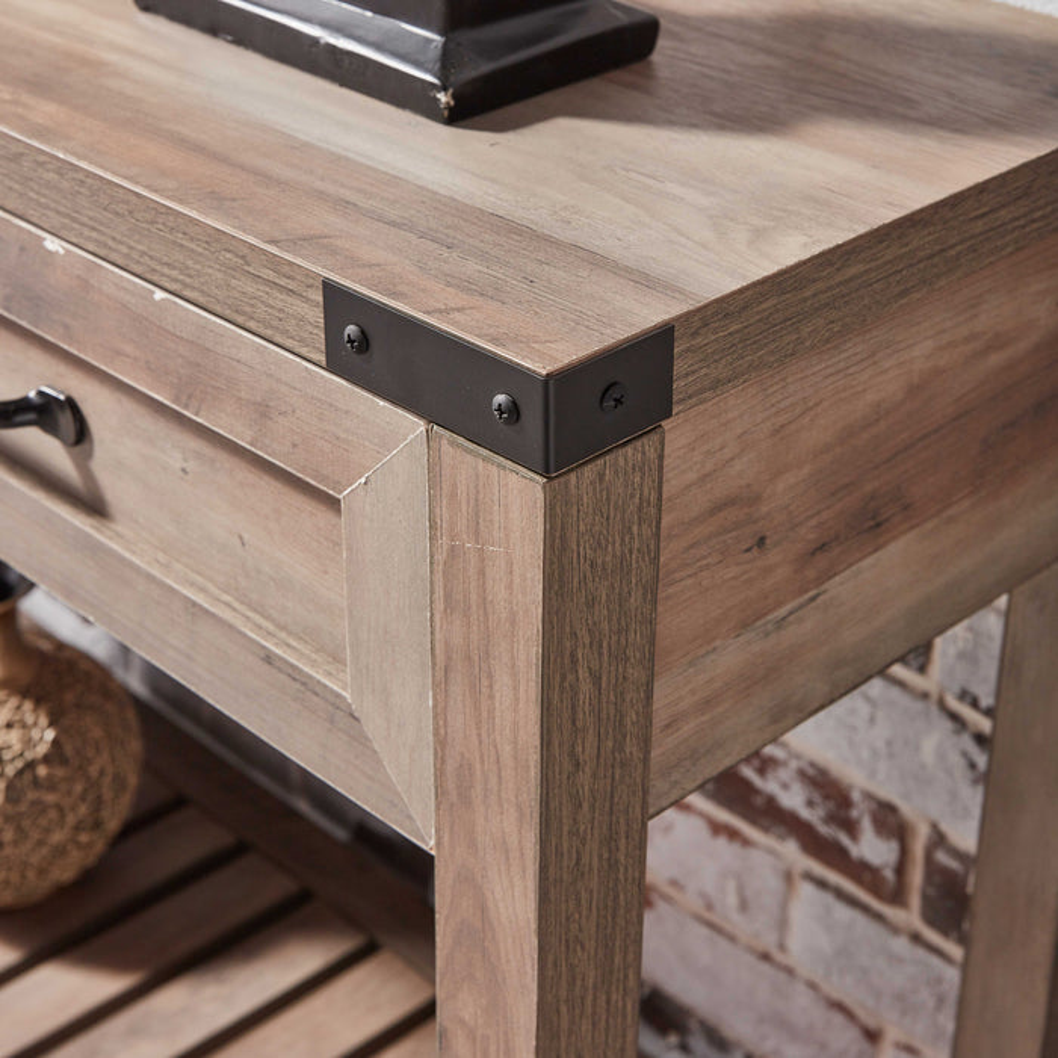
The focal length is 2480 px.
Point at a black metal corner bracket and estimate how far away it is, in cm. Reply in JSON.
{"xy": [499, 386], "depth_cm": 87.7}
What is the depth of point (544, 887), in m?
0.958
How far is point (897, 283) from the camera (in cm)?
98.4
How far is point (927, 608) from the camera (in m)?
1.137
